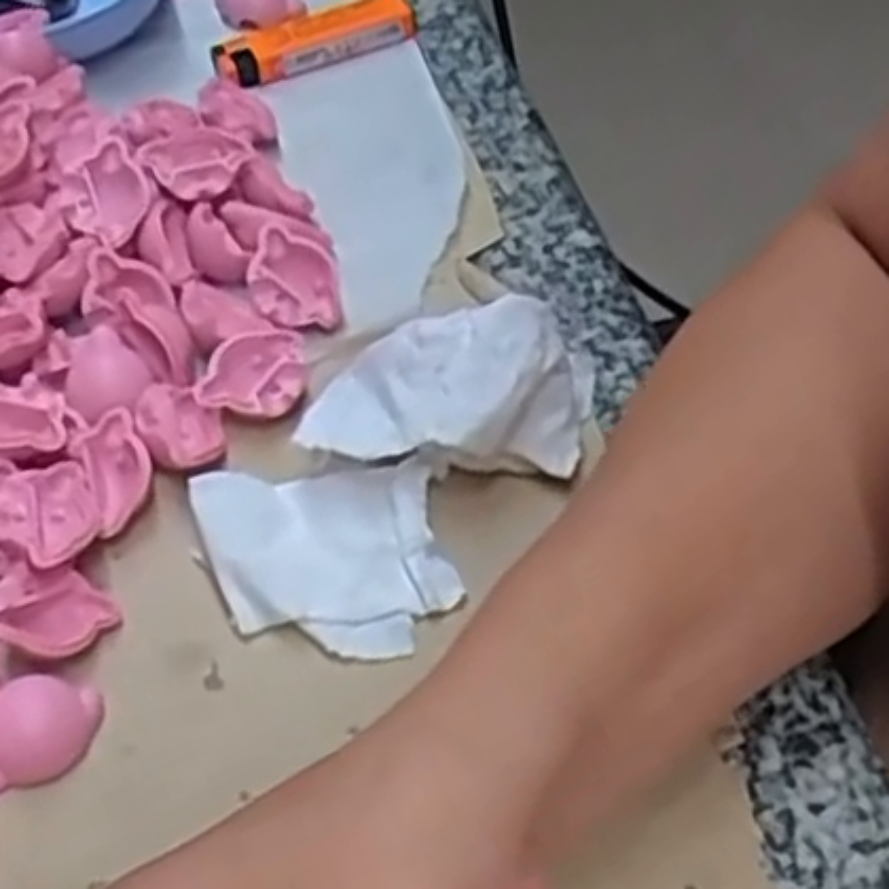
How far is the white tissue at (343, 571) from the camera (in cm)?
38.9
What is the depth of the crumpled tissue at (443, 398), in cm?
40.5
